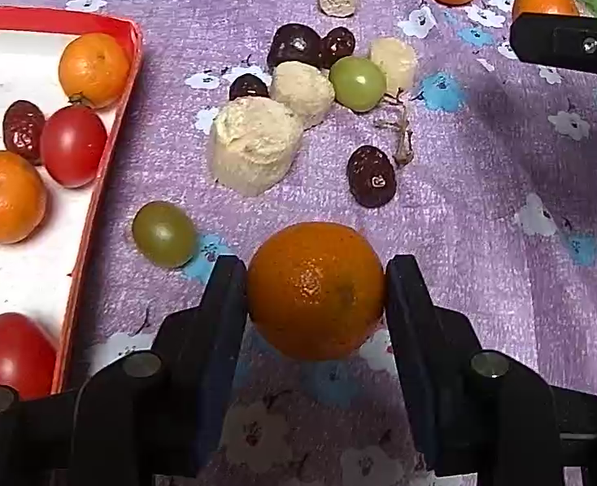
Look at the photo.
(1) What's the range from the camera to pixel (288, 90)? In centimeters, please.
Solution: 21.5
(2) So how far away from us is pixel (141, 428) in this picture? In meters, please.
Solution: 0.074
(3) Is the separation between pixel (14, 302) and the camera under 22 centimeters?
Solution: yes
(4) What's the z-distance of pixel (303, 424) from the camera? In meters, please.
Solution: 0.162
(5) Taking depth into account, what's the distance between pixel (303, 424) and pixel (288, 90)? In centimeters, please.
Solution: 13.9
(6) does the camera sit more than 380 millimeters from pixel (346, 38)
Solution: no
